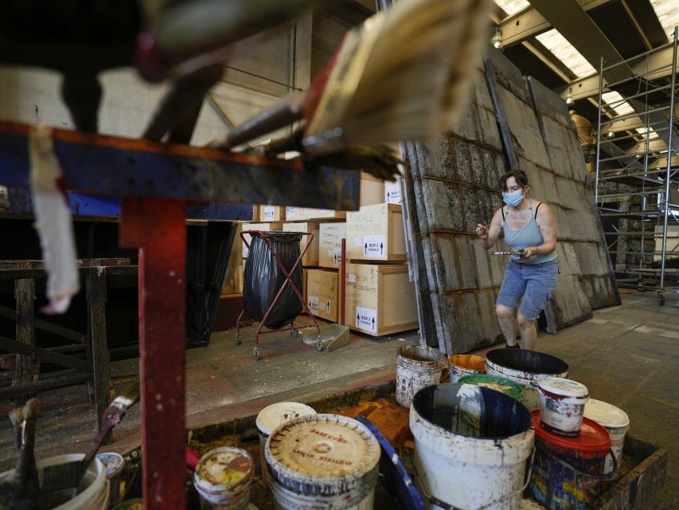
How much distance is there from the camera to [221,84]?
589cm

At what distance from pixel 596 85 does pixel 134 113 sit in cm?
992

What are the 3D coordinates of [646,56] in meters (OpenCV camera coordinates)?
(6.56, -4.22, 7.18)

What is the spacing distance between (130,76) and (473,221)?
5.43 m

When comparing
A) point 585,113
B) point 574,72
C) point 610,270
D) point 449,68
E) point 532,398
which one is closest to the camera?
point 449,68

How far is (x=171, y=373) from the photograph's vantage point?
867mm

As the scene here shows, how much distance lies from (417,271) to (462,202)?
104cm

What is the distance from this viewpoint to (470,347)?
3.46 m

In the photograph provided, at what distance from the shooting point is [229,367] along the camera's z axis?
3071 mm

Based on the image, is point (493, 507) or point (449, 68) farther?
point (493, 507)

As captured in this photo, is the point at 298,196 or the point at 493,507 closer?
the point at 298,196

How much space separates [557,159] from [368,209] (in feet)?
13.2

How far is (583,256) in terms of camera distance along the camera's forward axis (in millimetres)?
5737

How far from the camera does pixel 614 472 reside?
1491 mm

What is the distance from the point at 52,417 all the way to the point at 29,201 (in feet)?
5.49

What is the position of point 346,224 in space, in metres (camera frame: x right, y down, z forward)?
(0.09, -0.39, 4.34)

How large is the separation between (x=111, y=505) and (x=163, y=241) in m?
1.13

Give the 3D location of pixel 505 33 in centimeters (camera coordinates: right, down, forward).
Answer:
(321, -425, 648)

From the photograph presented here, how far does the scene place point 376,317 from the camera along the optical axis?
12.6 feet

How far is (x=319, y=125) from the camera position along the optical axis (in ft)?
2.32

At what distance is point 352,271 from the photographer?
13.7 feet

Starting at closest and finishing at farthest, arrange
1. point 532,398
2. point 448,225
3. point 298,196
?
point 298,196, point 532,398, point 448,225
